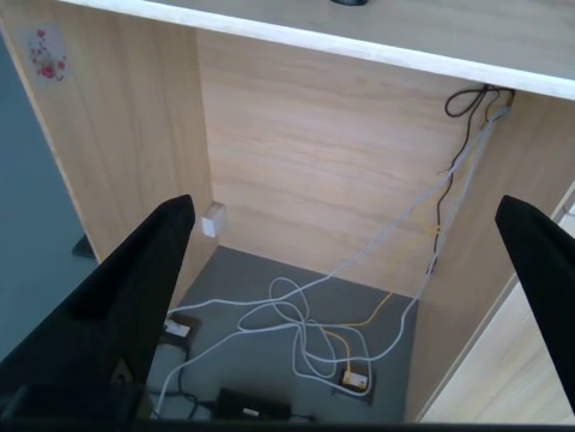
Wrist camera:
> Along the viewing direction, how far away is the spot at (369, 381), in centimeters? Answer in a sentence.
Seen from the camera, the spot at (369, 381) lies at a depth of 106.2 centimeters.
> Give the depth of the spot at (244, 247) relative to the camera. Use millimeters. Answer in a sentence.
Along the camera's viewing axis, the spot at (244, 247) is 1357 millimeters out.
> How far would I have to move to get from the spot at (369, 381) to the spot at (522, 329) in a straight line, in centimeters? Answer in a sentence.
A straight line from the spot at (369, 381) to the spot at (522, 329) would be 58.4 centimeters long.
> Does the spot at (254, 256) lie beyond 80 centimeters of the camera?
yes
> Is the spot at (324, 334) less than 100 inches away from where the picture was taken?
yes
